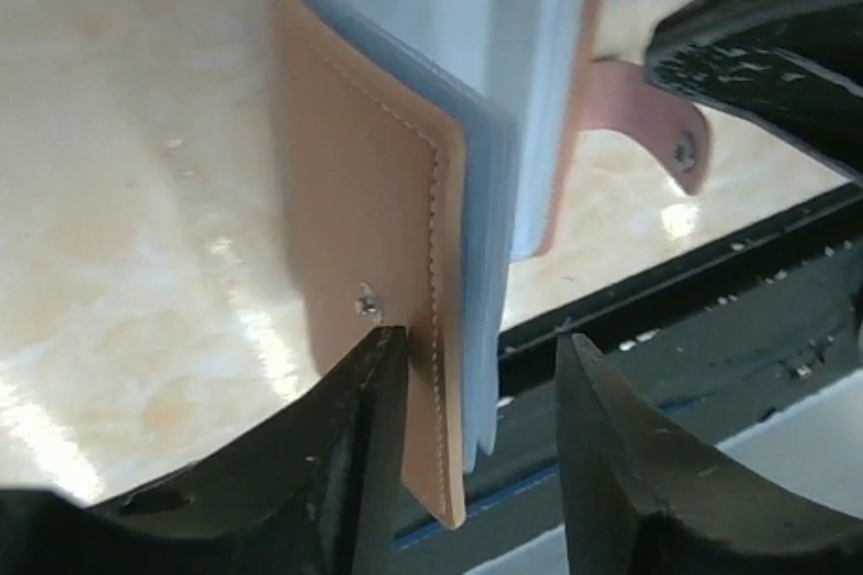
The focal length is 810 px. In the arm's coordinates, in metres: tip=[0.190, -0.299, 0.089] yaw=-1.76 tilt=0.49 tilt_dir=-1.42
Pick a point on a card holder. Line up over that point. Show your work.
Card holder: at (453, 156)
Spot straight below the gripper: (475, 354)
Error right in the image ≈ -0.003 m
Error up in the image ≈ 0.044 m
Image right, in the arm's axes = (cos(yaw), sin(yaw)) = (cos(-1.76), sin(-1.76)) = (-0.188, -0.982)
Image up, in the arm's axes = (-sin(yaw), cos(yaw)) = (0.982, -0.188)
Move = error right · image right + error up · image up = -0.003 · (-0.188, -0.982) + 0.044 · (0.982, -0.188) = (0.044, -0.005) m
Target = tip + move = (0.190, -0.299) + (0.044, -0.005) = (0.234, -0.304) m
Length of the move = √(0.044² + (-0.005)²) = 0.044 m
Lined up before the move (within 0.02 m)? 0.044 ≥ 0.02, so no
